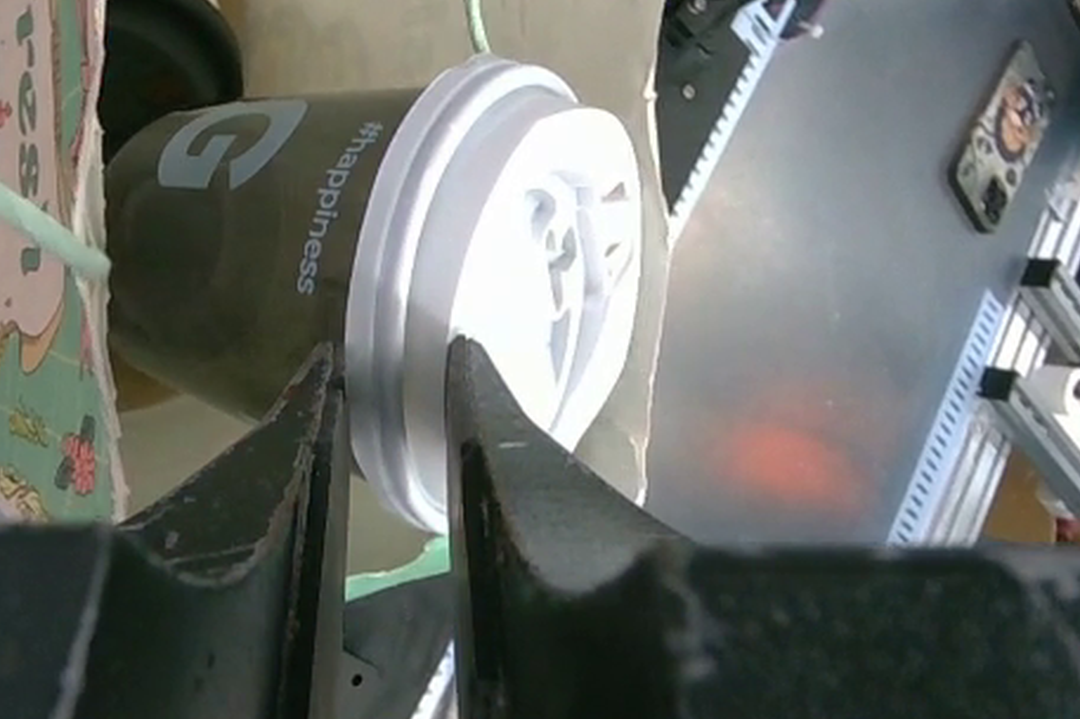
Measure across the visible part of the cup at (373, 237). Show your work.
Actual span ~ 11.1 cm
Opposite edges: (164, 120), (617, 374)
Apparent span = sqrt((617 - 164)**2 + (374 - 120)**2) = 519 px
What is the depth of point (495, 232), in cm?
15.1
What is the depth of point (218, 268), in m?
0.17
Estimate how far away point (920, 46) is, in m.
0.72
